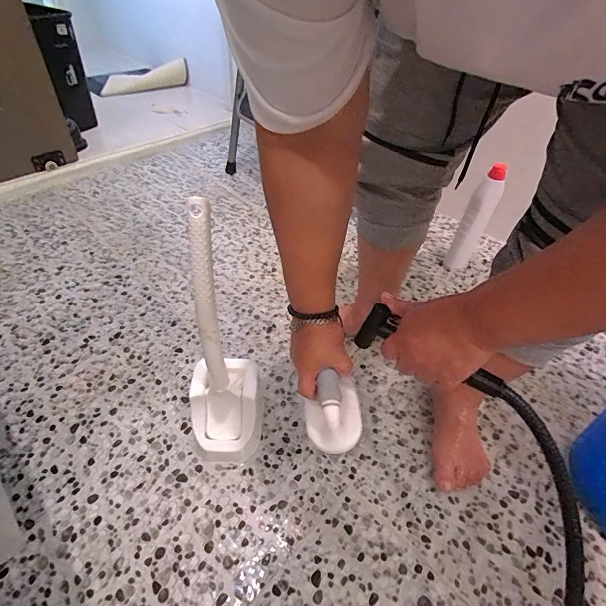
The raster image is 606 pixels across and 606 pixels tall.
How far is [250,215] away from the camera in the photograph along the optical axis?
103.8 cm

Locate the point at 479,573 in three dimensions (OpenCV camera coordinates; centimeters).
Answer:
(22.9, 35.1, 50.2)

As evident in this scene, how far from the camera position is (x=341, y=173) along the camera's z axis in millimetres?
330

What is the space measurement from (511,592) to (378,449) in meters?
0.227

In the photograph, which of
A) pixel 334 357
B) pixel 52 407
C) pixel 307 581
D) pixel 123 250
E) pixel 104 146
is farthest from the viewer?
pixel 104 146

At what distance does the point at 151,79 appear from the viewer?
1.485m

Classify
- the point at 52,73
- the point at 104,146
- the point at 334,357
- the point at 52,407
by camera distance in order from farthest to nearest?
the point at 104,146 > the point at 52,73 > the point at 52,407 > the point at 334,357

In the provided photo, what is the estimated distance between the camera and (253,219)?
3.371 feet

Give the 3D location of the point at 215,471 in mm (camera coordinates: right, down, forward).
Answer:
(-132, 251, 566)

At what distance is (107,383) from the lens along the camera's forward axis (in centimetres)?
65.4

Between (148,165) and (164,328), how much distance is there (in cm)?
70.1

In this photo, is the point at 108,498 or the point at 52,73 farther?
the point at 52,73

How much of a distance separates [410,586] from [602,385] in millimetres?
535

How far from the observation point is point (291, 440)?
605mm

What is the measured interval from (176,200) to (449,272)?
771 millimetres

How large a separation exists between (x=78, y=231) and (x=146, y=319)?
0.361 metres

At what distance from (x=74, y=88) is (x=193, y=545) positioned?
126.6 centimetres

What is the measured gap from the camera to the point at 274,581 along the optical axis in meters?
0.483

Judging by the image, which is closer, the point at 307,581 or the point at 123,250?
the point at 307,581

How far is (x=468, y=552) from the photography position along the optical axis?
516mm

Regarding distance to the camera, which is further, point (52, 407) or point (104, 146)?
point (104, 146)

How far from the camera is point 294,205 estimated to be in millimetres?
341

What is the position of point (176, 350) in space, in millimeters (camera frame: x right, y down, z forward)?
(-242, 89, 708)
